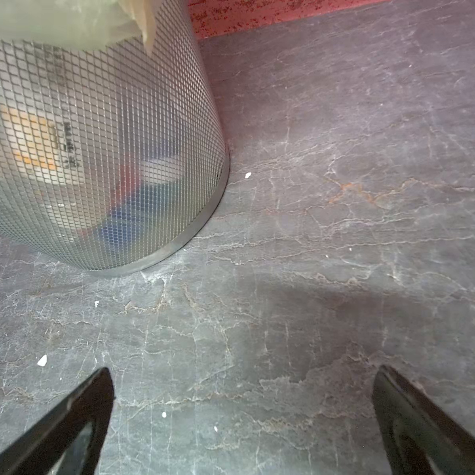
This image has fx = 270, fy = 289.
Could you work out how far sideways the hand needs to shift to line up with the bin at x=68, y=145?
Answer: 0.090 m left.
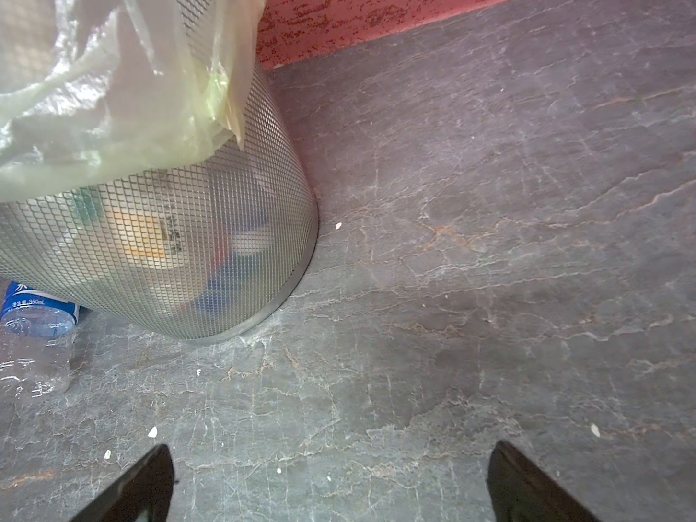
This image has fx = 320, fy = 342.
Could you work out how far sideways the hand needs to shift to line up with the blue label at x=20, y=295?
Answer: 0.309 m left.
